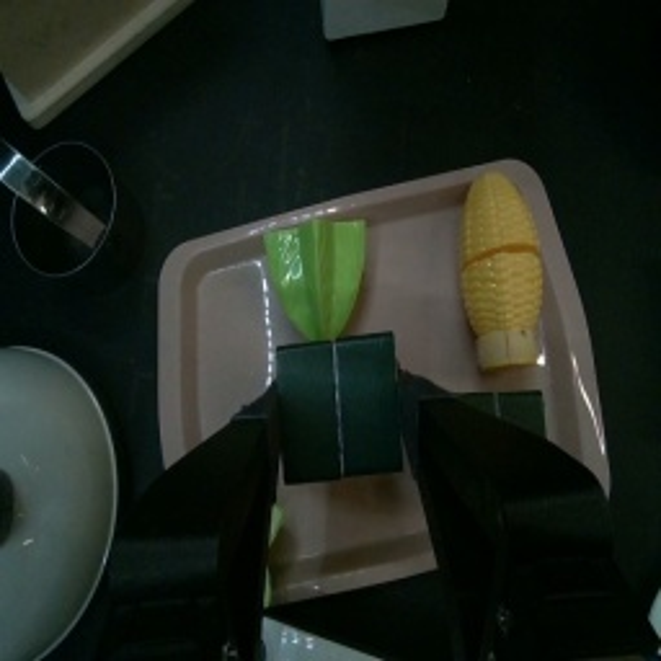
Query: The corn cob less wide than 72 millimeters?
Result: yes
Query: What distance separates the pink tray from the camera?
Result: 246 millimeters
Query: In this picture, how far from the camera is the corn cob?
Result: 210 millimeters
